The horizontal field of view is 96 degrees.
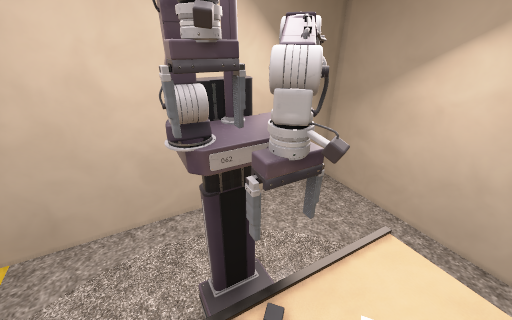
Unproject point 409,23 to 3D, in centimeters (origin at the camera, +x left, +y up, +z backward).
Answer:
(-118.2, 105.2, -178.9)

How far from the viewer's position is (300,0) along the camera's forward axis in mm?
1985

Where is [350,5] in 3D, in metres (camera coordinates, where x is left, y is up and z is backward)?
(-0.891, 1.457, -2.189)

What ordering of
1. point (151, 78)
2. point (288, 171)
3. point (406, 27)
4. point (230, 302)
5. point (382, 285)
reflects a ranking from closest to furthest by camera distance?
point (288, 171)
point (382, 285)
point (230, 302)
point (151, 78)
point (406, 27)

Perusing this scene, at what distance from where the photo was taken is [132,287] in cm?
156.6

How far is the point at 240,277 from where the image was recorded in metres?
1.306

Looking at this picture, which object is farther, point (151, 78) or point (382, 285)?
point (151, 78)

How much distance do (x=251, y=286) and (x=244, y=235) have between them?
35.6cm

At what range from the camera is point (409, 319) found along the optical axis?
0.651 metres

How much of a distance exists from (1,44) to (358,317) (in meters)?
2.092

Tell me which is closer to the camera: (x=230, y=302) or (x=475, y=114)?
(x=230, y=302)

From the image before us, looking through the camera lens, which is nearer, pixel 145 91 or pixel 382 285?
pixel 382 285

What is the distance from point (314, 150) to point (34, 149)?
6.316ft

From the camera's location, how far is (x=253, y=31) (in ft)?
6.227

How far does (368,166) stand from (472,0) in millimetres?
1429

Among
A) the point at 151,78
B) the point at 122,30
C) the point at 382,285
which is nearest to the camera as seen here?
the point at 382,285

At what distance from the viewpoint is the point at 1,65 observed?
1.303 m

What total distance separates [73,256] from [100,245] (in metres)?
0.180

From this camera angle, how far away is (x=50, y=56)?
54.46 inches

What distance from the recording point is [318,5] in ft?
6.836

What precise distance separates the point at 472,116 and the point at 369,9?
1.221 metres

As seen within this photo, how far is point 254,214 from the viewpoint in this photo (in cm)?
37.2

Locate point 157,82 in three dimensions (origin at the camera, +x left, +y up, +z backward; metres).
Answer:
(0.725, 0.570, -1.709)
